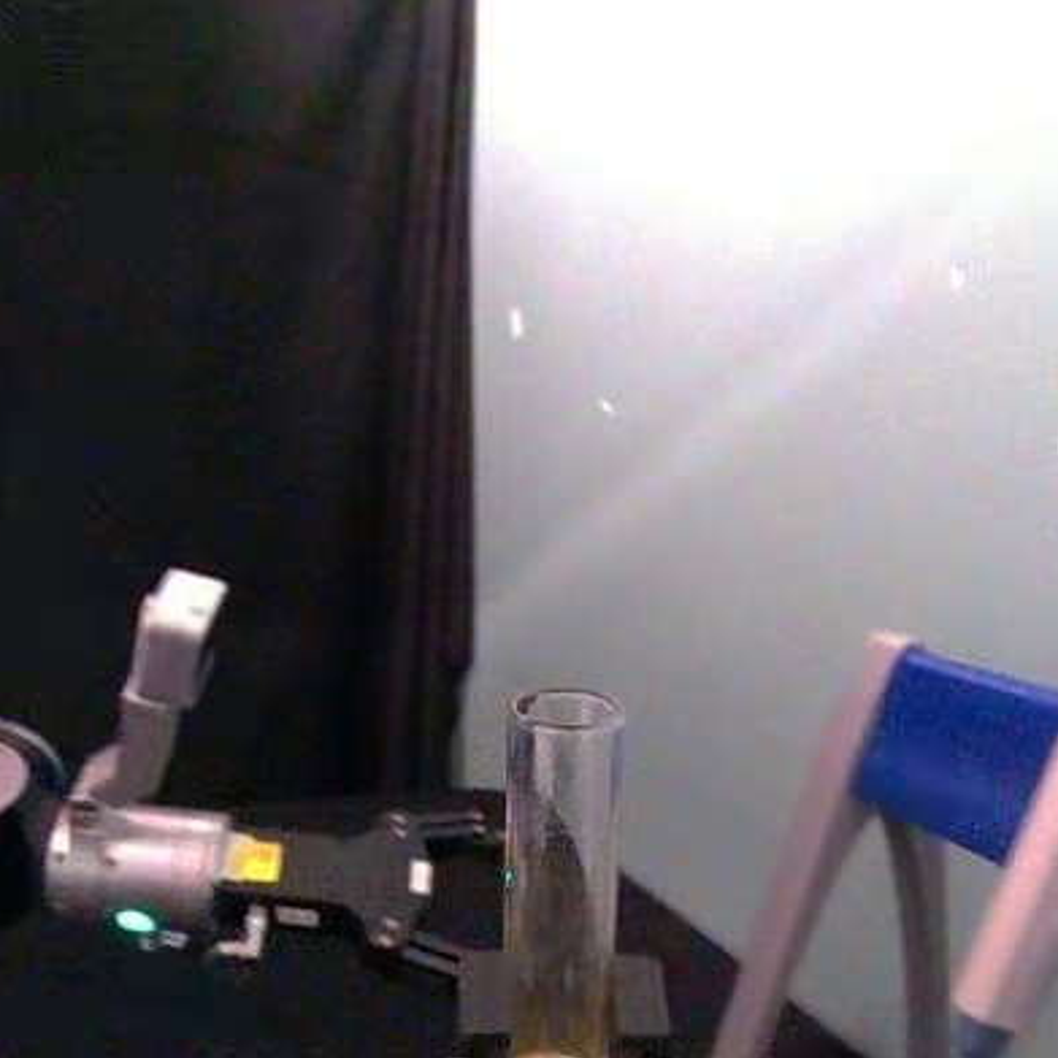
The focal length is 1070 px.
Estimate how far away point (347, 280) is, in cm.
108.3
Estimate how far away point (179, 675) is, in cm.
41.9
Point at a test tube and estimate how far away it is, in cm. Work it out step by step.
Position in the image: (561, 737)
Edges: (504, 944), (612, 949)
Span in pixels = √((612 - 504)² + (949 - 944)²) = 108 px
Physical span ≈ 1.5 cm
Distance = focal length · physical span / span in pixels = 1070 · 1.5 / 108 = 14.9 cm
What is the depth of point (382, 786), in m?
1.169
